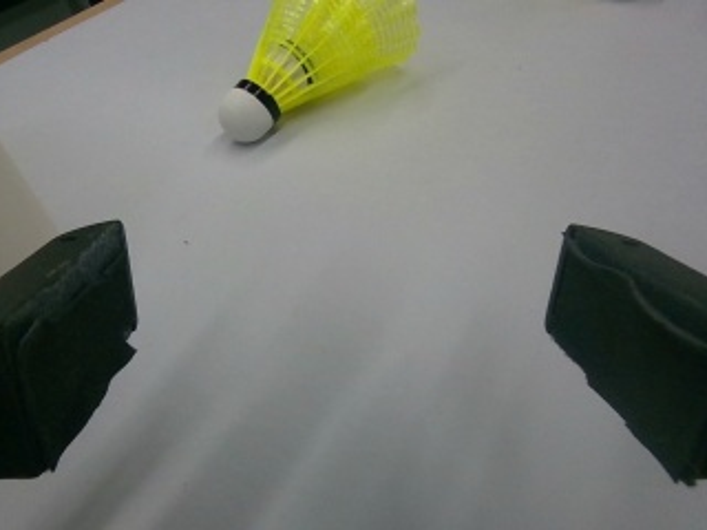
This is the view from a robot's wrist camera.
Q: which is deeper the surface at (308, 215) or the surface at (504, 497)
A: The surface at (308, 215)
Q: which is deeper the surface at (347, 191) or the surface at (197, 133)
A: The surface at (197, 133)
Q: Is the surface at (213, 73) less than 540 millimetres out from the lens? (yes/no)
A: Yes
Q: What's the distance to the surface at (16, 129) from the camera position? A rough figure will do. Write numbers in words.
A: Two hundred seventy-three millimetres
